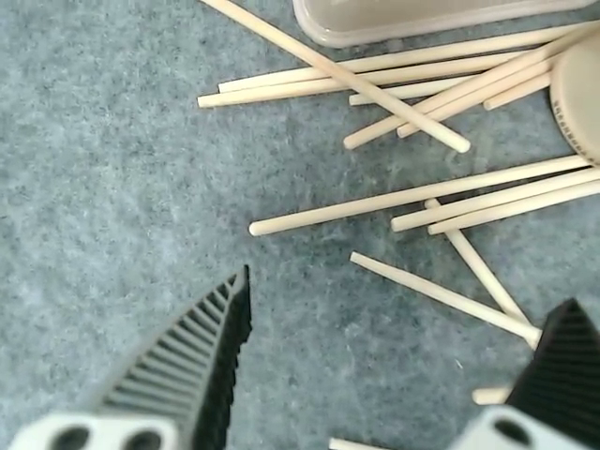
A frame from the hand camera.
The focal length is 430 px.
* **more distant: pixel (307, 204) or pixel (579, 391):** pixel (307, 204)
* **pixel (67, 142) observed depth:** 164 mm
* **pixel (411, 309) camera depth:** 168 mm
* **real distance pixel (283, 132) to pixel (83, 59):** 82 mm
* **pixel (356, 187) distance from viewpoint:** 166 mm
